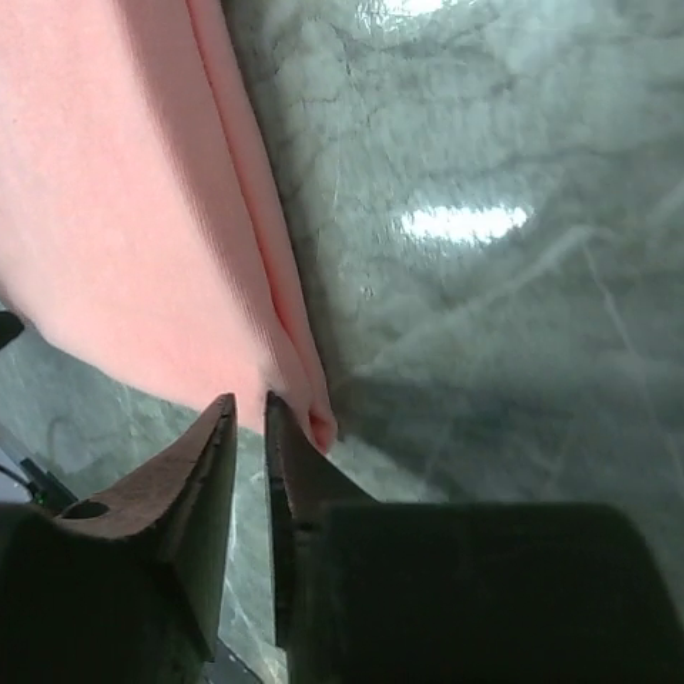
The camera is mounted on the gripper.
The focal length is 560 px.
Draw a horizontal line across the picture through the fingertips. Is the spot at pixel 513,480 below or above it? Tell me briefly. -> The spot at pixel 513,480 appears below the fingertips in the picture.
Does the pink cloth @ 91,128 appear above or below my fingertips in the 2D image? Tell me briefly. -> In the 2D image, the pink cloth @ 91,128 is above the fingertips.
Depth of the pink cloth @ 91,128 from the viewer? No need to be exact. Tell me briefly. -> 15 centimeters from the camera.
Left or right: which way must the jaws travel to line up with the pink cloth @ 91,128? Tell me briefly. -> Going by the photo, left.
